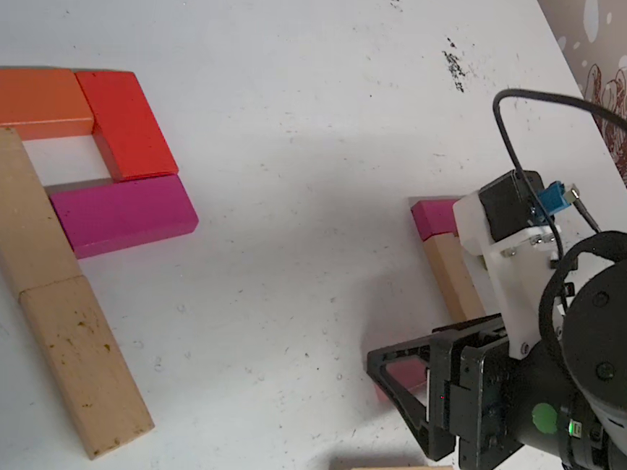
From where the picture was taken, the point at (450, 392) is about 24.3 centimetres away.
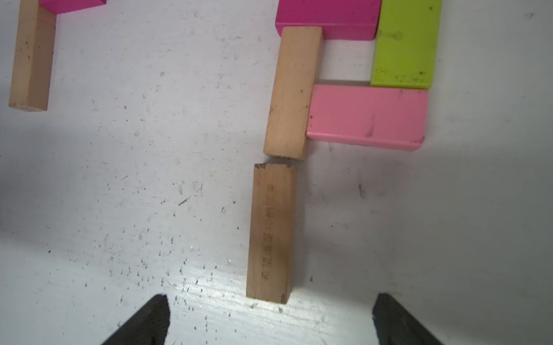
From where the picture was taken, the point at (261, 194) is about 14.0 centimetres away.
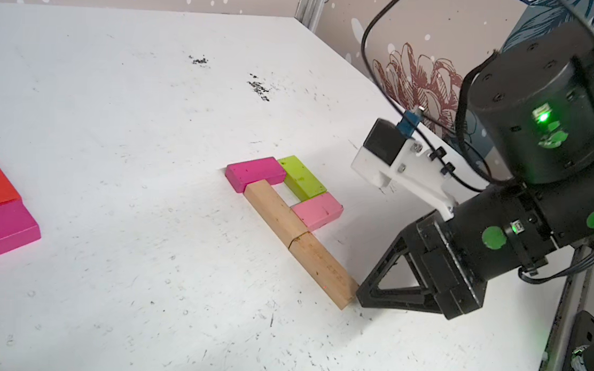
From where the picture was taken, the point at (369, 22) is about 77.0 centimetres away.
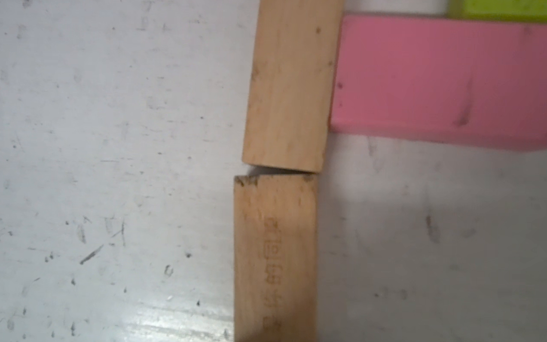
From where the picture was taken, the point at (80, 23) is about 11.4 centimetres away.
